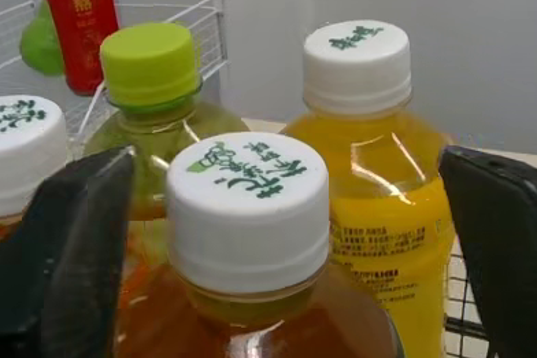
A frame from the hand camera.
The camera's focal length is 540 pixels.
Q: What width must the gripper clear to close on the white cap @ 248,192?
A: 0.029 m
